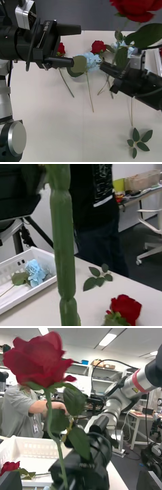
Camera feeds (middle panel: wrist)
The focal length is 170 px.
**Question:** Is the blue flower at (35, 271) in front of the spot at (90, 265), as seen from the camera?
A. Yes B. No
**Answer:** A

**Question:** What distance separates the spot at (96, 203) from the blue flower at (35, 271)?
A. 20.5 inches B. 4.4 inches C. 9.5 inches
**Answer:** A

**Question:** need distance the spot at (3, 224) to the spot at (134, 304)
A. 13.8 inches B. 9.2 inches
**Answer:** A

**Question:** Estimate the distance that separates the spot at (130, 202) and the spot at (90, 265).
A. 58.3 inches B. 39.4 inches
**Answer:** A

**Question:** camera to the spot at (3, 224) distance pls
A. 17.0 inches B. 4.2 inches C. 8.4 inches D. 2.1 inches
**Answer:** C

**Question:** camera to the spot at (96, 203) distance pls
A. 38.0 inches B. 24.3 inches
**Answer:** A

